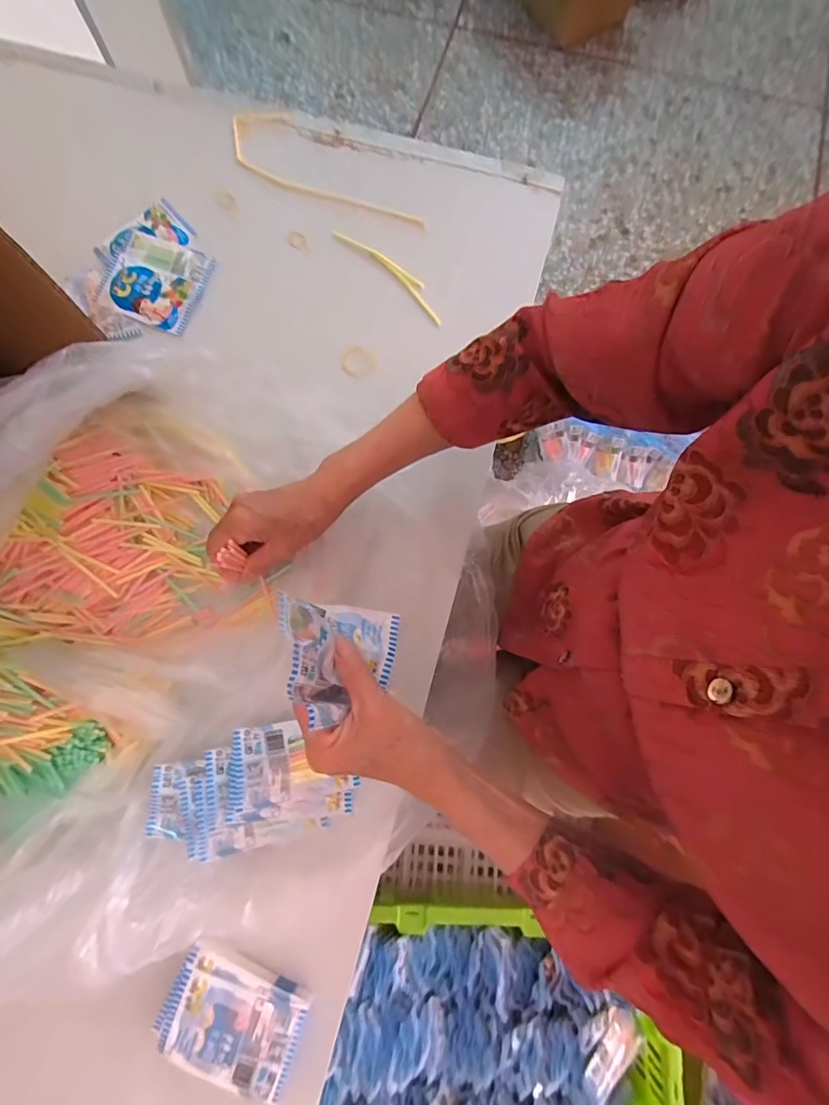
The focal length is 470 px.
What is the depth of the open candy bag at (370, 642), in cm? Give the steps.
Edges: (328, 606), (328, 729)
Physical size ≈ 8.5 cm
Apparent size = 729 - 606 = 123 px
Distance = focal length * physical size / apparent size = 470 * 8.5 / 123 = 32.5 cm
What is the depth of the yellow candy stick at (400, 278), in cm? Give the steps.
Edges: (336, 231), (441, 322)
Physical size ≈ 16.0 cm
Apparent size = sqrt((441 - 336)^2 + (322 - 231)^2) = 139 px
Distance = focal length * physical size / apparent size = 470 * 16.0 / 139 = 54.1 cm
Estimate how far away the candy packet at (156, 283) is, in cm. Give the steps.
Edges: (110, 260), (201, 299)
Physical size ≈ 11.2 cm
Apparent size = sqrt((201 - 110)^2 + (299 - 260)^2) = 99 px
Distance = focal length * physical size / apparent size = 470 * 11.2 / 99 = 53.2 cm
